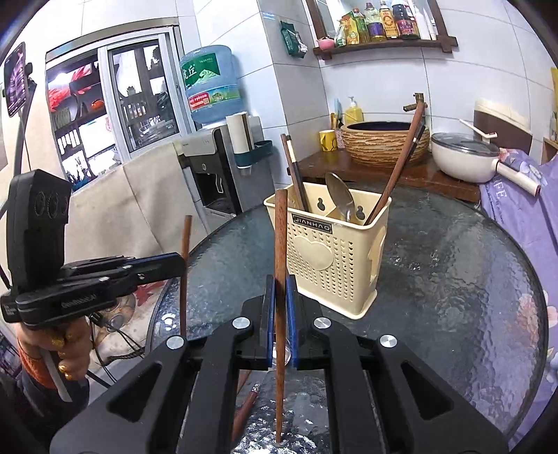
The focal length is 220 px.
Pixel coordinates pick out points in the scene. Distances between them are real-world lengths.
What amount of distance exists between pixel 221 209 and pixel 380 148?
0.806 m

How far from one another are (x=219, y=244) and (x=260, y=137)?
693mm

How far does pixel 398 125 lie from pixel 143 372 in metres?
1.099

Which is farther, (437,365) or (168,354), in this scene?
(437,365)

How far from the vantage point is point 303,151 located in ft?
3.309

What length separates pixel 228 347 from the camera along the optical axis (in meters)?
0.065

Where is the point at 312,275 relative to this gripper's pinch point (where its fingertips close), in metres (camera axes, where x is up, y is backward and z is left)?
(-0.031, -0.155, -0.044)

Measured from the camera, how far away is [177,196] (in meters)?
1.076

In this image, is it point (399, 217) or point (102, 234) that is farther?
point (102, 234)

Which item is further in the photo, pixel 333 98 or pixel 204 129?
pixel 333 98

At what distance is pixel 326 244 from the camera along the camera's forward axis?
22.7 centimetres

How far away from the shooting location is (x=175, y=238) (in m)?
1.110

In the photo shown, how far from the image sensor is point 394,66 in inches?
28.65

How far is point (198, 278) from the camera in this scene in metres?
0.412

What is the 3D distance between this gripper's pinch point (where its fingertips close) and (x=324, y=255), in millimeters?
121

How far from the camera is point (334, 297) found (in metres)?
0.274

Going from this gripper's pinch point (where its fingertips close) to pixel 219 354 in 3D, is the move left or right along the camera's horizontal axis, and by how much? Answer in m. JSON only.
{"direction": "left", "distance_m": 0.021}

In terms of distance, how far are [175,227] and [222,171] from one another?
46.1cm

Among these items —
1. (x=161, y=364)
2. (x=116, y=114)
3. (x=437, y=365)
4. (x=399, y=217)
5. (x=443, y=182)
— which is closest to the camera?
(x=161, y=364)

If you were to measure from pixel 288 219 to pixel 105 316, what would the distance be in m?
0.643

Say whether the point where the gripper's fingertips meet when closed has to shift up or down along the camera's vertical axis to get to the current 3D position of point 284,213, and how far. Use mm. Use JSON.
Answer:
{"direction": "up", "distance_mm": 43}

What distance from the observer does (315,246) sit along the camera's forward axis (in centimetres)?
24.2

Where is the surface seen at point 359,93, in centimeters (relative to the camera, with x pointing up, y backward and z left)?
(70.8, -93.6, -43.0)

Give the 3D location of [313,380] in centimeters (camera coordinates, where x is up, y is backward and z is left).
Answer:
(-18.4, -20.3, -4.1)

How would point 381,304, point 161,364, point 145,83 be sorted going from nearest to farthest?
point 161,364 < point 381,304 < point 145,83

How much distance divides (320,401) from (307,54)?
131.5cm

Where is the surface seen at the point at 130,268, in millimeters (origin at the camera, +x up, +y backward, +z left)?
(-31, -126, 107)
